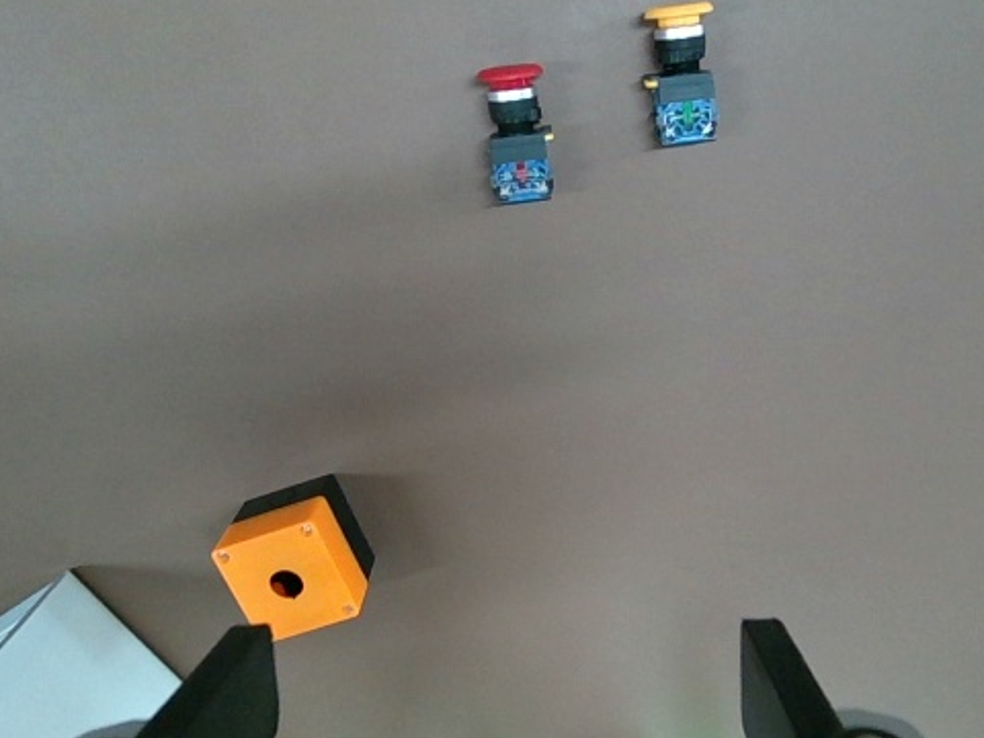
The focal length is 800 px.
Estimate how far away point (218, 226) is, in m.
0.495
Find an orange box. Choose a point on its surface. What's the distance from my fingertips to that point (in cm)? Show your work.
Where the fingertips would meet: at (507, 636), depth ≈ 16.4 cm
Orange box: at (294, 558), depth ≈ 50.5 cm
Ahead = object depth - fingertip depth = 50.5 - 16.4 = 34.1 cm
Right of the fingertips ≈ -15.9 cm
Down from the fingertips ≈ 7.5 cm
Total distance = √(ahead² + right² + down²) = √(34.1² + (-15.9)² + 7.5²) = 38.4 cm
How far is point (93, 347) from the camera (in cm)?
51.7
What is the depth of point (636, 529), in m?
0.580
